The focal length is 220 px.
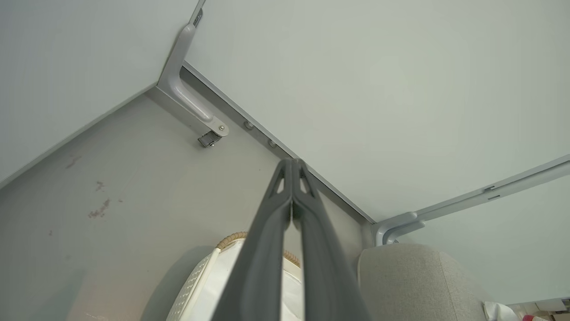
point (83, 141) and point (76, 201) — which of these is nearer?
point (76, 201)

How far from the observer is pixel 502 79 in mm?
477

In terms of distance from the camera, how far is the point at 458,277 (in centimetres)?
49.7

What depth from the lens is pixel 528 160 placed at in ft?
1.949

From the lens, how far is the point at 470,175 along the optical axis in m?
0.666

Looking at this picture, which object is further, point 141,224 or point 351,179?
point 351,179

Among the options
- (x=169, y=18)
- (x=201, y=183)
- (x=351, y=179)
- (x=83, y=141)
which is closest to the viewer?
(x=169, y=18)

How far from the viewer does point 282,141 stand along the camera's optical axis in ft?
2.377

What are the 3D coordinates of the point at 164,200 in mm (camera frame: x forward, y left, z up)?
(476, 273, -109)

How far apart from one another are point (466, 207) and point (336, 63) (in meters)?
0.698

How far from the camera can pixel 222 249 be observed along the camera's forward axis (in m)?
0.361

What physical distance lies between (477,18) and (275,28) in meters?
0.418

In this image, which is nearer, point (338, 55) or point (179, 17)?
point (179, 17)

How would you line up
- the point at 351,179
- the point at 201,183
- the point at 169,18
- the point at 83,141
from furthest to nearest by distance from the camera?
the point at 351,179, the point at 201,183, the point at 83,141, the point at 169,18

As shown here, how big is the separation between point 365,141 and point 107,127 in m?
0.667

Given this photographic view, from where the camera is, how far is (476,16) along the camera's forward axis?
414 millimetres

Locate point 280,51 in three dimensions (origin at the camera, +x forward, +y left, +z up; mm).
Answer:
(542, 15, 251)

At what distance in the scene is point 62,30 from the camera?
0.203 metres

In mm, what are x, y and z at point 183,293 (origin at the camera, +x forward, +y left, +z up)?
(349, 172, -236)

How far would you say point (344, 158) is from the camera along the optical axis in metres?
0.720

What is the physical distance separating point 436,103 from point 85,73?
0.704 metres

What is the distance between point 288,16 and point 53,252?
628 mm

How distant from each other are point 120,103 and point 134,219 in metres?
0.235
